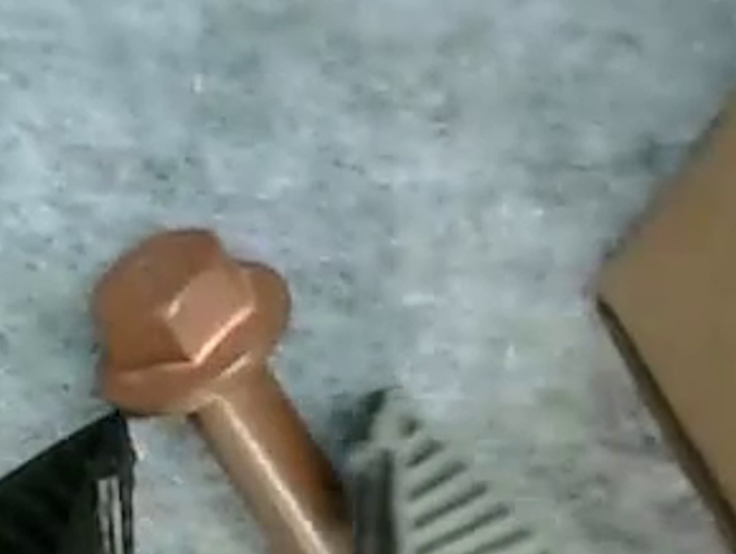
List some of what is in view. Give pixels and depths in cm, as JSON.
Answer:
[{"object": "bolt", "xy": [196, 321], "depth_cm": 10.6}]

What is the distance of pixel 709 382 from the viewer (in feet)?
0.32

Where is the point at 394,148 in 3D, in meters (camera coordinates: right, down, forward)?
(0.003, -0.012, 0.113)

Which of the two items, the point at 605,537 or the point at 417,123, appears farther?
the point at 605,537

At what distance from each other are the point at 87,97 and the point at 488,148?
1.54 inches

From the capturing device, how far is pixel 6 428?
0.12 m

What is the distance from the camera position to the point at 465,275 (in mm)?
120

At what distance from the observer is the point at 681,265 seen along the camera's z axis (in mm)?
108

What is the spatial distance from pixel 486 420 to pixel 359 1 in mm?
48

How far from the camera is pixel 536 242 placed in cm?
11.9

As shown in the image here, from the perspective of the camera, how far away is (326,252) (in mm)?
117

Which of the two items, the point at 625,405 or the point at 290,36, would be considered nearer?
the point at 290,36

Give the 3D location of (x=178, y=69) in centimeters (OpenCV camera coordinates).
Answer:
(-1.8, -2.0, 10.7)

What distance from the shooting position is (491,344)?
0.12 meters

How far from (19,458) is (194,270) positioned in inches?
1.44

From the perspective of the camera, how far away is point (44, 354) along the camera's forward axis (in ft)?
0.39

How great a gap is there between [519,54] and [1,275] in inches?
2.19
